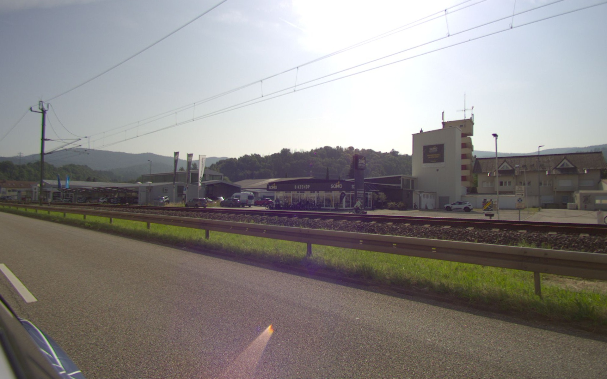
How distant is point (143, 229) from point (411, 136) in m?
58.0

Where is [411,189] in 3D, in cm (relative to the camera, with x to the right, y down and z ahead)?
(2126, 16, 5947)

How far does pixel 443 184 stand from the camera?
57.9 meters

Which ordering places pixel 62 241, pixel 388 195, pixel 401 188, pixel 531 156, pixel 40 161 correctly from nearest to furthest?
pixel 62 241 < pixel 40 161 < pixel 388 195 < pixel 401 188 < pixel 531 156

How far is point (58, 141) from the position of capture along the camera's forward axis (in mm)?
37734

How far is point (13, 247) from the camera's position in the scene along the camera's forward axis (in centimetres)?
926

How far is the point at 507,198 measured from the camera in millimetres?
54879

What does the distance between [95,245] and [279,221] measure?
257 inches

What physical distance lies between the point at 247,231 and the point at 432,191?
189 feet

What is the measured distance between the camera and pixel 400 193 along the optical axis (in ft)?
161

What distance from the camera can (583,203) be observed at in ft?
172

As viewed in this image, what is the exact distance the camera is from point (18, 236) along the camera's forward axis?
1179 centimetres

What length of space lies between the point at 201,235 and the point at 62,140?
38.4m

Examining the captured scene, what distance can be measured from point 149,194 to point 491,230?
67845mm

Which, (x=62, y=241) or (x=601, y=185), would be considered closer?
(x=62, y=241)

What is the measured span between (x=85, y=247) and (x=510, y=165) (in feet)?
269

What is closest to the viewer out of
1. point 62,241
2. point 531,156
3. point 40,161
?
point 62,241

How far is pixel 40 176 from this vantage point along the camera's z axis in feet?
117

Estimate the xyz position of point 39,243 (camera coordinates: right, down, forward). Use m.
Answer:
(-8.43, 1.72, 10.23)

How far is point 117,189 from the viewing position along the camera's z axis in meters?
66.0

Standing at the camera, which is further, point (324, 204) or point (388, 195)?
point (388, 195)

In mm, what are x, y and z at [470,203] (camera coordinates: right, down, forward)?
(26021, 2242, 47890)

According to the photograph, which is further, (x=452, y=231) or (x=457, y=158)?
(x=457, y=158)
